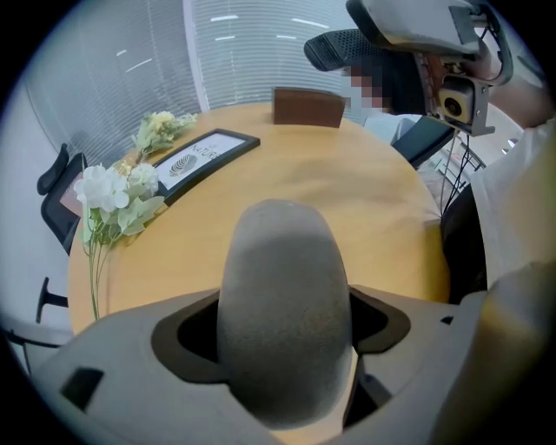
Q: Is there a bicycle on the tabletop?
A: No
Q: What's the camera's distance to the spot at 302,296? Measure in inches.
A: Approximately 2.4 inches.
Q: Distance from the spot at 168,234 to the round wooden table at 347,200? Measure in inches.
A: It's about 9.5 inches.
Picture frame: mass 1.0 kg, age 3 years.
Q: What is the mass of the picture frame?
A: 1.0 kg
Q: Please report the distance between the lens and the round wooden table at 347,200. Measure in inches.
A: 6.8 inches or so.
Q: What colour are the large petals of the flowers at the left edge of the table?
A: White
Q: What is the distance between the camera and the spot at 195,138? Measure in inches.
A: 9.7 inches from the camera.
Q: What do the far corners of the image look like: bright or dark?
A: Dark
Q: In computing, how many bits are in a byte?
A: Eight
